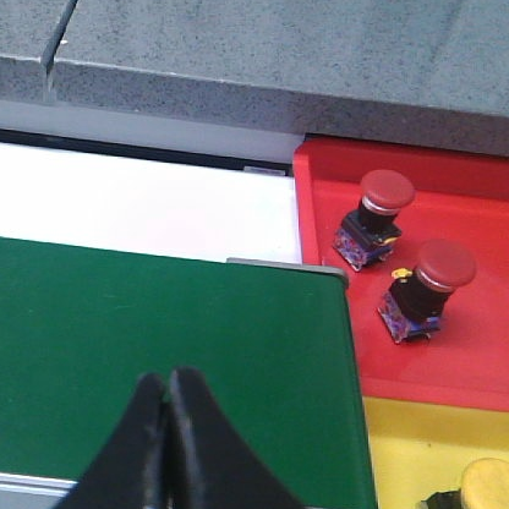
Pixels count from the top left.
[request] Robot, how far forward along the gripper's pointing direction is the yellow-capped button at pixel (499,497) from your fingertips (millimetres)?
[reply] about 129 millimetres
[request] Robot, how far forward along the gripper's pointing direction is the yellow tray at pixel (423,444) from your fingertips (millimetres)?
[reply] about 216 millimetres
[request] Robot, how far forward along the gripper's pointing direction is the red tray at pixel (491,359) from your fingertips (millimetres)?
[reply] about 272 millimetres
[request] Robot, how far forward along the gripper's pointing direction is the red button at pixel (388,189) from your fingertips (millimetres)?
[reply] about 319 millimetres
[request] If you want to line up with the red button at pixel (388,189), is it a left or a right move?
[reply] right
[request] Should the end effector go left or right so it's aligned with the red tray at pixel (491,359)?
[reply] right
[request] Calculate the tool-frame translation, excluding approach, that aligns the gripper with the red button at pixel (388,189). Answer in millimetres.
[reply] right: 160 millimetres, down: 36 millimetres
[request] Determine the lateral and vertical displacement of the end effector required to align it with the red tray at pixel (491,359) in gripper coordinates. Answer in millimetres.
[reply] right: 230 millimetres, down: 148 millimetres
